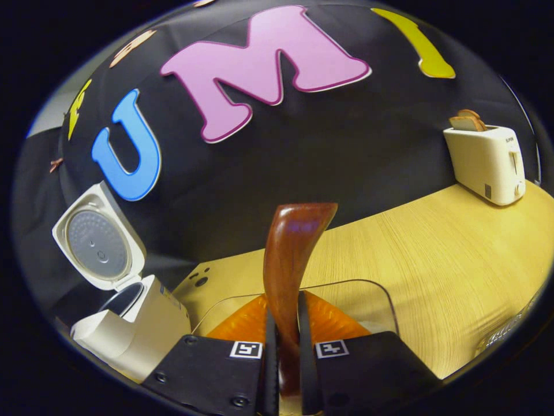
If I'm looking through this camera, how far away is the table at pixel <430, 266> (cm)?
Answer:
20.6
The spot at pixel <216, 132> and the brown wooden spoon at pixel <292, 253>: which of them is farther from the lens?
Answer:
spot at pixel <216, 132>
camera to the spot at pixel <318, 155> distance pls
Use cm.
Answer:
34.9
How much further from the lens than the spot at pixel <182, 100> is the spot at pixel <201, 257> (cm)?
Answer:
30.8
